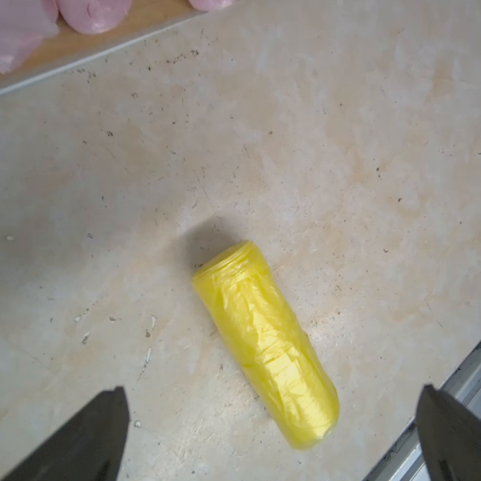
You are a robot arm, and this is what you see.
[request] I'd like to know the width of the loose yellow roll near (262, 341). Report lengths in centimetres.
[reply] 5.7
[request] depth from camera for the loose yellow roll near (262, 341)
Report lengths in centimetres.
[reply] 24.7
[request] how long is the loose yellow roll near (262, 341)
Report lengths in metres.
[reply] 0.156
